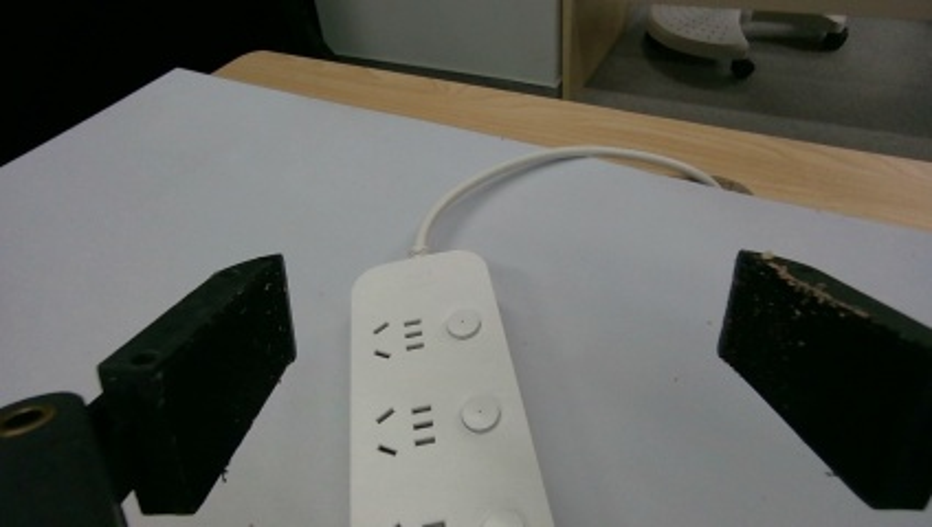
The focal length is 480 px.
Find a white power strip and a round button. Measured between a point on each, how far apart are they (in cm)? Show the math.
White power strip: pixel (445, 471), depth ≈ 16.8 cm
Round button: pixel (480, 411), depth ≈ 18.0 cm
Gap across the image ≈ 2.1 cm
Depth gap = 18.0 - 16.8 = 1.2 cm
Straight-line distance = √(gap across the image² + depth gap²) = √(2.1² + 1.2²) = 2.4 cm
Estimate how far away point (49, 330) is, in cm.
28.4
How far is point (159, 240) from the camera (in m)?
0.332
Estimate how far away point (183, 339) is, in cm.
6.7
